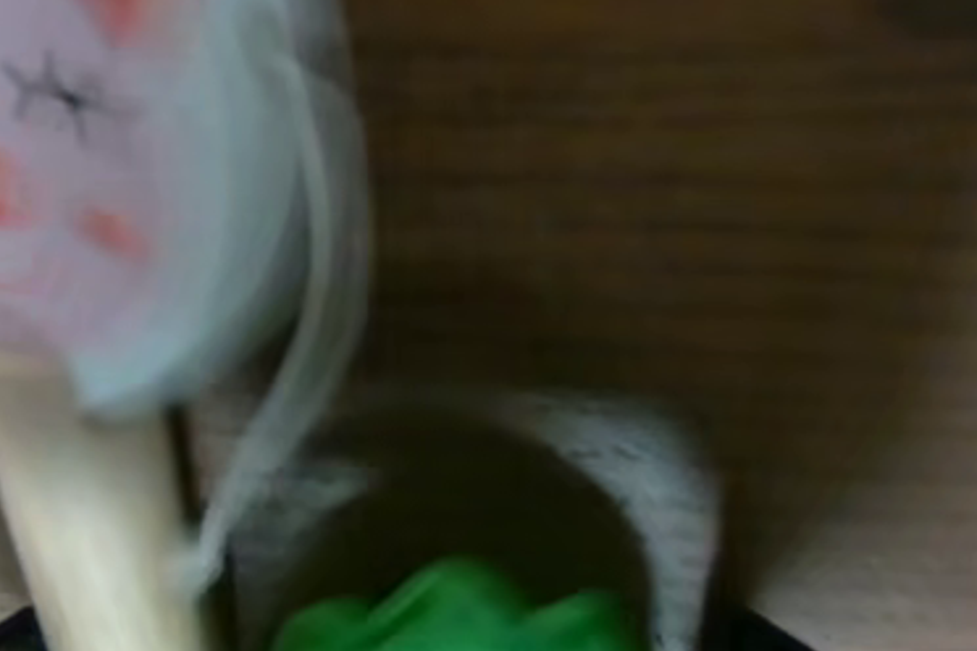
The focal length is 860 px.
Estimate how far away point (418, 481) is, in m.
0.089
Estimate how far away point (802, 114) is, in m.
0.071
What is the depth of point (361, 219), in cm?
7.8
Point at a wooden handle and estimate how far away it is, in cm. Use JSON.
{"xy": [85, 473], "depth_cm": 8.5}
